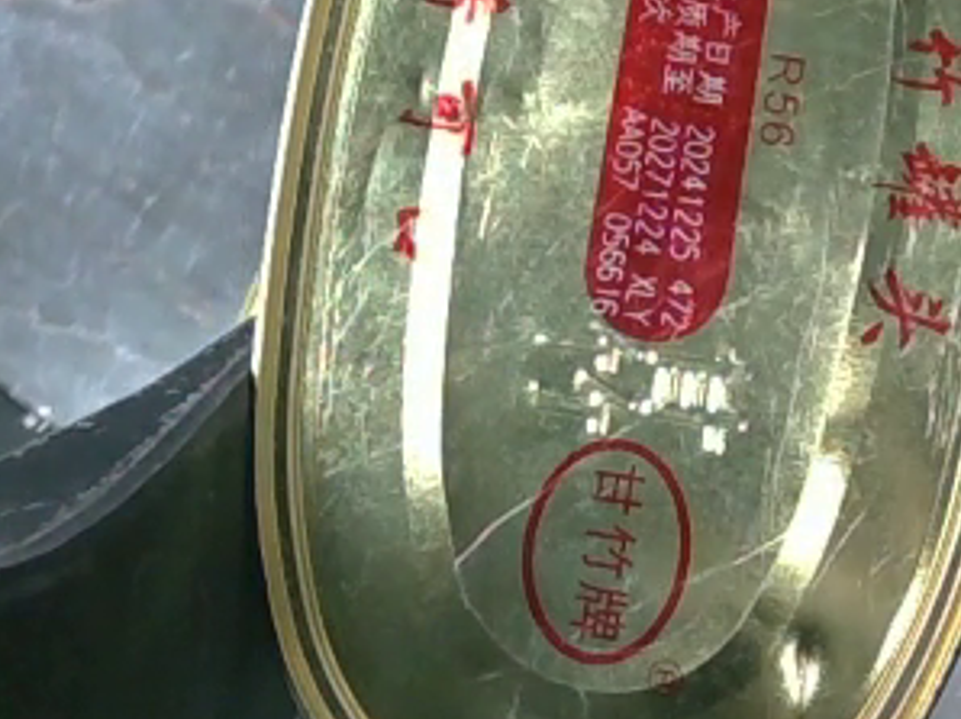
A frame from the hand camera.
The oval red-labelled tin seen at (611, 520) is offset from the red label seen at (669, 198), in the camera's directions, by 0.5 centimeters to the left, 2.8 centimeters down and 0.5 centimeters back.
The displacement taking the rectangular gold-lidded tin seen at (653, 269) to the red label seen at (669, 198), expressed in the camera's left/right, up/down and forward/back, is 0.1 centimeters to the right, 0.6 centimeters up and 0.1 centimeters forward.
